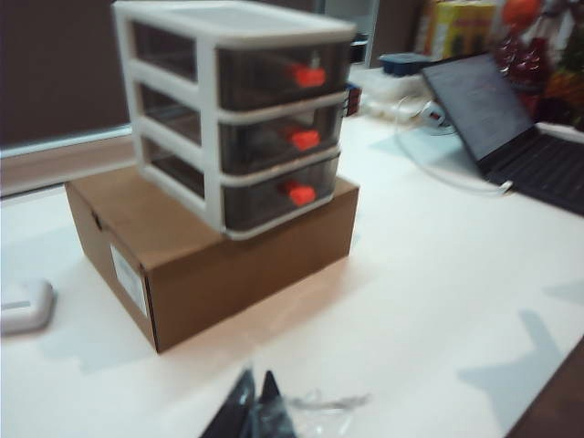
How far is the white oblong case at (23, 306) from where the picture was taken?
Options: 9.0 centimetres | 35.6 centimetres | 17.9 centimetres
35.6 centimetres
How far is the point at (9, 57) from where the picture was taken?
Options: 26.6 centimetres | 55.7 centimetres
55.7 centimetres
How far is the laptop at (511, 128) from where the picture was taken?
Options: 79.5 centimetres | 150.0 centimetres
79.5 centimetres
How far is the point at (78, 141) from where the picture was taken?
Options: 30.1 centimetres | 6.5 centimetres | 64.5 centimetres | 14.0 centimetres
64.5 centimetres
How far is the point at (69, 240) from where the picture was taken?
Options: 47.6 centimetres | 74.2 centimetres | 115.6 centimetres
47.6 centimetres
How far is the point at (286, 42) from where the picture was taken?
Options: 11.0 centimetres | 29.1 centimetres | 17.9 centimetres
29.1 centimetres
